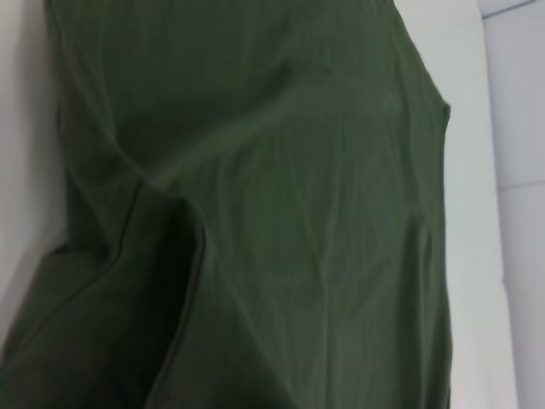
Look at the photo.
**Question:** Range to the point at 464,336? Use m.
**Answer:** 0.594 m.

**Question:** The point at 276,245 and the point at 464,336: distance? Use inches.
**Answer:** 15.2 in.

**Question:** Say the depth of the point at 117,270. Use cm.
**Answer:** 19.4 cm.

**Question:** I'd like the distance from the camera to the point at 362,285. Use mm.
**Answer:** 388 mm.

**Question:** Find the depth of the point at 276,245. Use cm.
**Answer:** 30.0 cm.

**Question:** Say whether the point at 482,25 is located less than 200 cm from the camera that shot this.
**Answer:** Yes.

